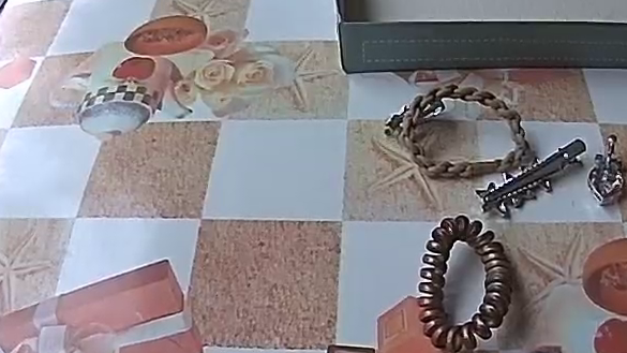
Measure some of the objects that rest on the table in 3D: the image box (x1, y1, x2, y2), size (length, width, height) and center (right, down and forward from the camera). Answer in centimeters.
- brown braided bracelet: [418, 216, 512, 353], [5.7, 3.6, 1.9], [6.2, 4.4, 26.6] cm

